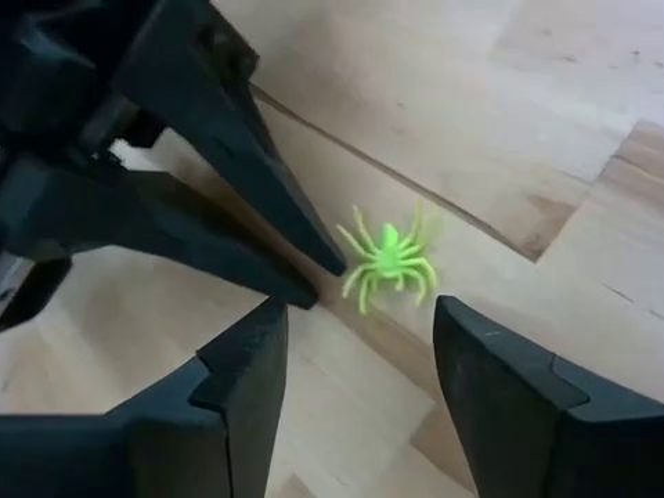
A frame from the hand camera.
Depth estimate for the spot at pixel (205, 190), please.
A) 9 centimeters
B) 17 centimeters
B
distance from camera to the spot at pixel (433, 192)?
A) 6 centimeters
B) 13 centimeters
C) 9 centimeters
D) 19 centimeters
B
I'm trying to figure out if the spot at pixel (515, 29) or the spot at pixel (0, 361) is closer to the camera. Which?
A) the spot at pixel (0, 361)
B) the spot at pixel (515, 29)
B
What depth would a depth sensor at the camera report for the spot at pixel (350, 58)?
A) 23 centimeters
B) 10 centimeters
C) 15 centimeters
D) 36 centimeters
C
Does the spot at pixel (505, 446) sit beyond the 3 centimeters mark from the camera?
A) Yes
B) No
A
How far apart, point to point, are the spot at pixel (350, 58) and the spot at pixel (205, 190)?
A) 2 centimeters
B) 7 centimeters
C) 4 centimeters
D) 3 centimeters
B
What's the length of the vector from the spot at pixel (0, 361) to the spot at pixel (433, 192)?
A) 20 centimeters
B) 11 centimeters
A
